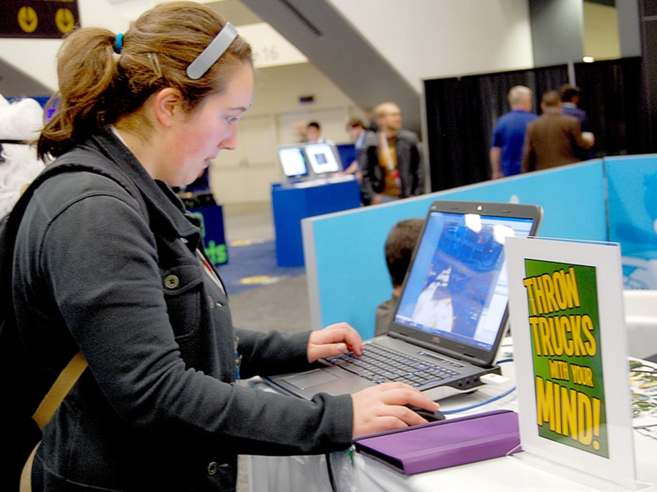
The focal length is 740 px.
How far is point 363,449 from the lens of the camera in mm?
997

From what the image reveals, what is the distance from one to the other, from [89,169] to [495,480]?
655 millimetres

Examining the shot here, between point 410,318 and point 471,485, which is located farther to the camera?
point 410,318

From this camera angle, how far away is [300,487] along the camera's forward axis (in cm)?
129

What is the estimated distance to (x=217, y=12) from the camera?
1149 millimetres

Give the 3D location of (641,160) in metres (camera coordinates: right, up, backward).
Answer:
(1.51, 0.41, -3.58)

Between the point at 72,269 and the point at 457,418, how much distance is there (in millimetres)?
579

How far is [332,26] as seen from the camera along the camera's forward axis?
800 cm

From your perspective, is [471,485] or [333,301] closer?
[471,485]

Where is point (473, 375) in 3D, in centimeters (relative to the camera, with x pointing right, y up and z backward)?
(24, -21, -123)

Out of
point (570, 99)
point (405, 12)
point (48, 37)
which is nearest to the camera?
point (48, 37)

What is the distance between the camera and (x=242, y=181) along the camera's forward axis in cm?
1491

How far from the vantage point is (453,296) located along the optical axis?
1411 millimetres

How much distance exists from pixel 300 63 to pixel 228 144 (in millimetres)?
12924

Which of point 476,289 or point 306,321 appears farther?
point 306,321

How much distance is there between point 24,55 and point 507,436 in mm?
8090

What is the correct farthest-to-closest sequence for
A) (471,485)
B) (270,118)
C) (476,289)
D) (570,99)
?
(270,118), (570,99), (476,289), (471,485)

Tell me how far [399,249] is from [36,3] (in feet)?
11.0

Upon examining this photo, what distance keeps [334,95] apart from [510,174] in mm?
7459

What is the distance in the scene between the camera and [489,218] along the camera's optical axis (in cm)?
139

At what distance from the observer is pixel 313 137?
31.6 feet

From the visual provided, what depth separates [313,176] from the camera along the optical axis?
844 centimetres

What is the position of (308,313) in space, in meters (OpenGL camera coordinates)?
(-0.15, -0.49, -5.32)
